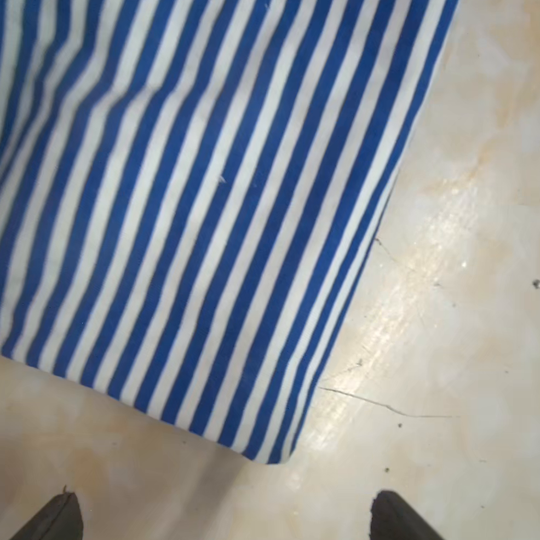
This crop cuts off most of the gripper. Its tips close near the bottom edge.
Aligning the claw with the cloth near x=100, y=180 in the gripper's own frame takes 1 in to the left and 3 in up.
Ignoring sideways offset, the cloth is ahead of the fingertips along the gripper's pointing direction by 2 in.
